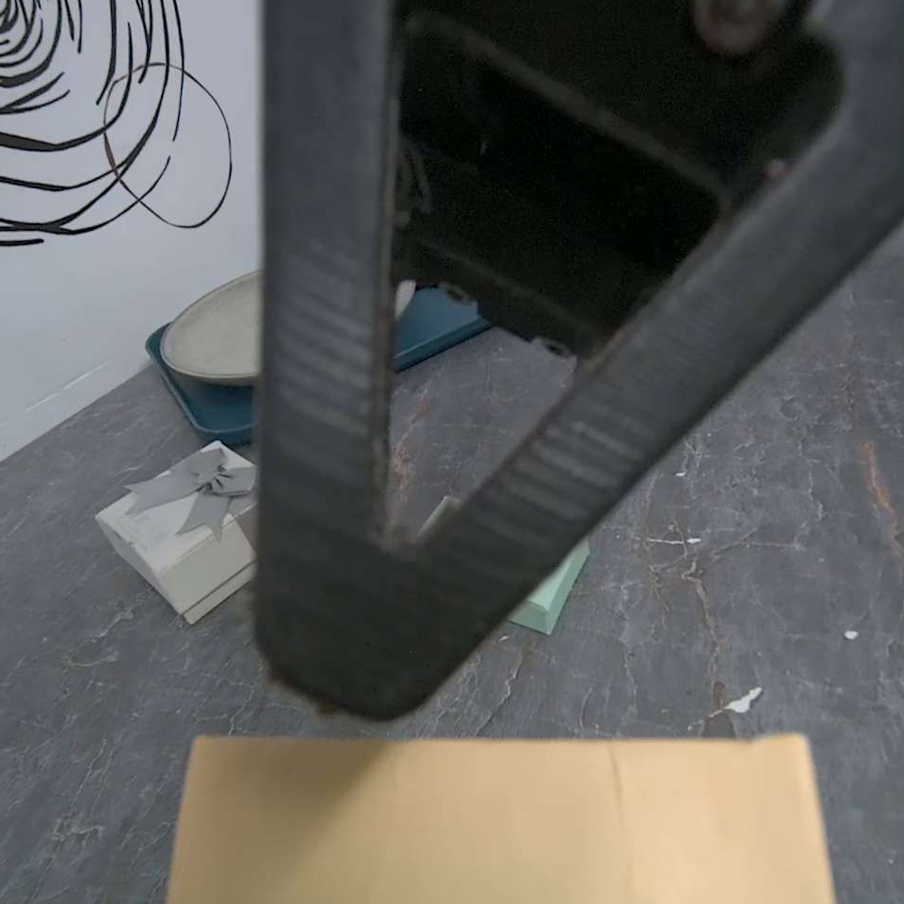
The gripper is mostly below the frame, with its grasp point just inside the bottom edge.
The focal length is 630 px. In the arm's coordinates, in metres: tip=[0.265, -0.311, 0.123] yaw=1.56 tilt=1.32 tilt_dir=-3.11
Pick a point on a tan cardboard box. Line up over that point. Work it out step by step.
Tan cardboard box: pixel (484, 861)
Spot straight below the gripper: (501, 887)
Gap right in the image ≈ 0.002 m
Gap up in the image ≈ -0.006 m (measured parallel to the ground, though from here the point appears above the landing spot)
Image right, in the arm's axes = (cos(yaw), sin(yaw)) = (cos(1.56), sin(1.56)) = (0.011, 1.000)
Image up, in the arm's axes = (-sin(yaw), cos(yaw)) = (-1.000, 0.011)
Move = gap right × image right + gap up × image up = 0.002 × (0.011, 1.000) + (-0.006) × (-1.000, 0.011) = (0.006, 0.002) m
New position = tip + move = (0.265, -0.311) + (0.006, 0.002) = (0.271, -0.309) m
Length of the move = √(0.006² + 0.002²) = 0.006 m
Lined up already (within 0.02 m)? 0.006 < 0.02, so yes
